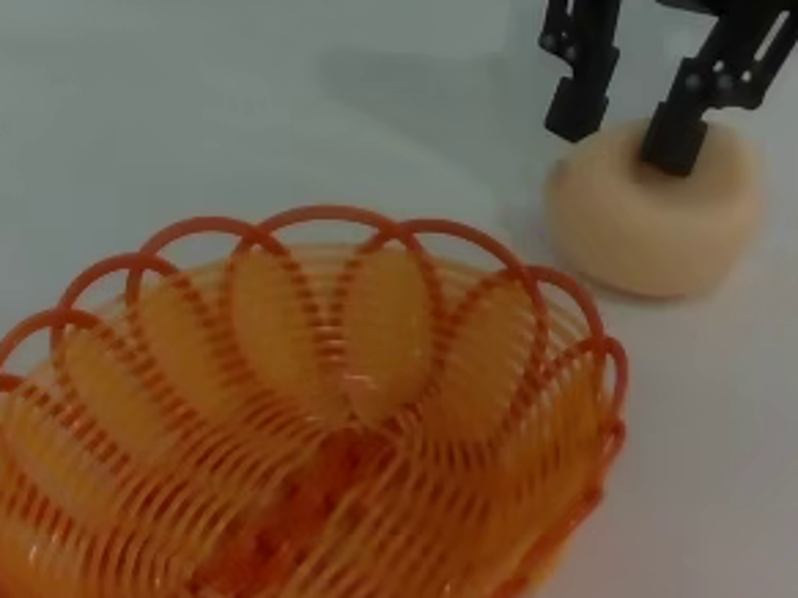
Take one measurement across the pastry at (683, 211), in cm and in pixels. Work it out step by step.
Real size ≈ 6.3 cm
Edge pixels: (544, 211), (763, 211)
Size in pixels = 763 − 544 = 219 px
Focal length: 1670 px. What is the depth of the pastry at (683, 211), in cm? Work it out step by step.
Distance from the camera = focal length × real size / size in pixels = 1670 × 6.3 / 219 = 48.0 cm
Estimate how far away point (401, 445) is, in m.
0.42
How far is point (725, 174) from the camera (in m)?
0.50
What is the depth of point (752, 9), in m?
0.47
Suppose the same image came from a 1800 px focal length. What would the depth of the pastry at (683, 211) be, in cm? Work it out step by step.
Distance from the camera = focal length × real size / size in pixels = 1800 × 6.3 / 219 = 51.8 cm
